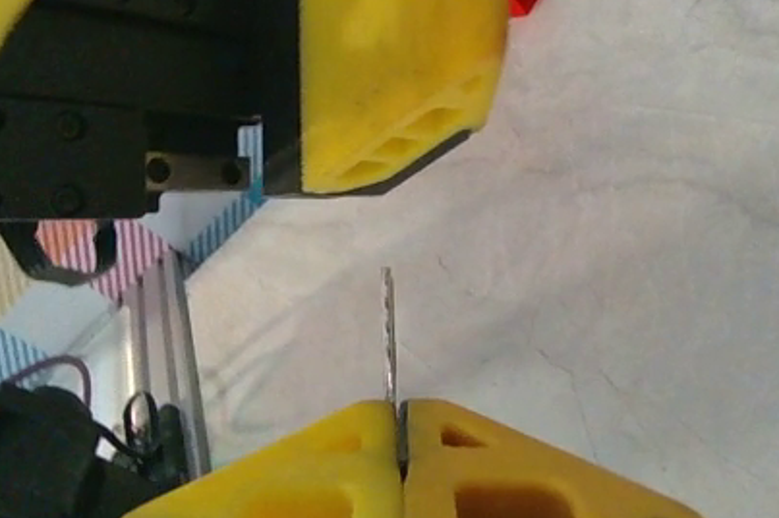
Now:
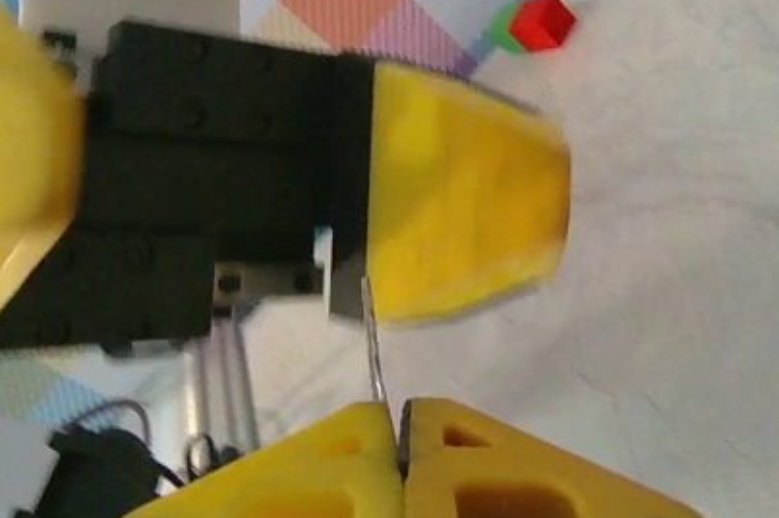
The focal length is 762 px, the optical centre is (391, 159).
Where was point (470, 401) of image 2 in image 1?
[424, 370]
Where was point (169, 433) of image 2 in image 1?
[106, 388]
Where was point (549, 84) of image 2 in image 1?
[514, 51]
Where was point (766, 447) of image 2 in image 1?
[722, 430]
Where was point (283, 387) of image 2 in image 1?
[226, 345]
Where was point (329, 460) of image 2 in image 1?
on the gripper
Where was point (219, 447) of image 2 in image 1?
[159, 404]
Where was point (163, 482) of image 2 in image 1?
[103, 442]
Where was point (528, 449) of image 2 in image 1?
on the gripper
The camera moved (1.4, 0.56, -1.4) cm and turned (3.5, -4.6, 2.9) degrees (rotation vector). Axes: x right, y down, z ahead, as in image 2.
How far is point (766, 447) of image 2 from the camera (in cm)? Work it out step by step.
In image 1: (722, 430)
Lens distortion: small
Without the rotation = (722, 430) rotated by (-3.5, 4.6, -2.9) degrees = (822, 476)
Parallax in x = 822 - 766 = 56 px
Pixels from centre = 822 - 391 = 431 px
Depth = (focal length * move right - pixels from centre * move ahead) / parallax = (762 * 1.4 - 431 * (-1.4)) / 56 = (1066.8 - (-603.4)) / 56 = 1670.2 / 56 = 29.8 cm
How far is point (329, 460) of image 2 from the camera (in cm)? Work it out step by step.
In image 1: it moves with the camera, so can't triangulate
Depth ~ 7.5 cm
